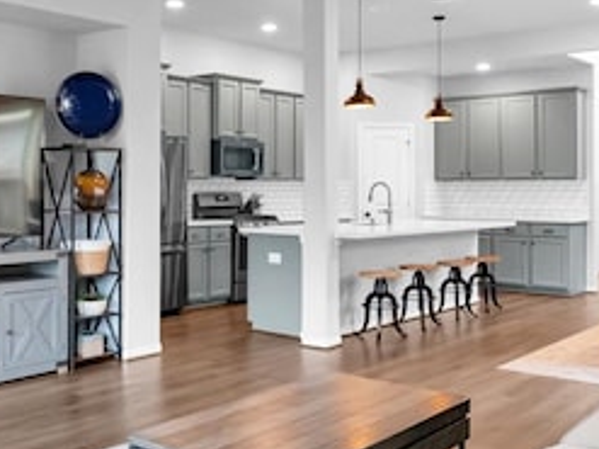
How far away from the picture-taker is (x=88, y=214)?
598 centimetres

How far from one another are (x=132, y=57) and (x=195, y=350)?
219cm

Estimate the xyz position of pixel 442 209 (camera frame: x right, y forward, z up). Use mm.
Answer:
(1860, 11291, 188)

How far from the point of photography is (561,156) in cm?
1009

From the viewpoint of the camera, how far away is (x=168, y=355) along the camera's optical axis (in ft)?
19.9

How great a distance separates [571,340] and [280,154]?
404 centimetres

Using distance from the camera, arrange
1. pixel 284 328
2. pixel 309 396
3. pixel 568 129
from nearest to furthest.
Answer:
pixel 309 396 → pixel 284 328 → pixel 568 129

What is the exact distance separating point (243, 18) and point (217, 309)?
9.49 feet

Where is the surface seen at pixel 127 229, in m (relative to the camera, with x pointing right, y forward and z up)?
(-1.20, 5.79, -0.03)

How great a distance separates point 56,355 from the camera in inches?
213

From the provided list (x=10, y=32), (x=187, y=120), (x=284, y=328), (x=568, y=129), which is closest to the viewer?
(x=10, y=32)

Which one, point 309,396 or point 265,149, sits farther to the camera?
point 265,149

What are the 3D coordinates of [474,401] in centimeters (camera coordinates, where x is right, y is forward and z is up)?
(99, 489, -101)

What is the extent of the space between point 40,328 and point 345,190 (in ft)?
19.2

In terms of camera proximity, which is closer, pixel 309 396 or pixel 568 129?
pixel 309 396

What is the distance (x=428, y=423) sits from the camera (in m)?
2.89

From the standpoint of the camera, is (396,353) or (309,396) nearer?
(309,396)

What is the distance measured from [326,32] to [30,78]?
7.20ft

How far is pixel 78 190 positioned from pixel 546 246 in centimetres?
611

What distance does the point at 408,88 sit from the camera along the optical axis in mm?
11175

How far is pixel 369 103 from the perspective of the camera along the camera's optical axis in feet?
24.5

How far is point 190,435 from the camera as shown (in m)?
2.64

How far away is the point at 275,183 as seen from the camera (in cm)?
982
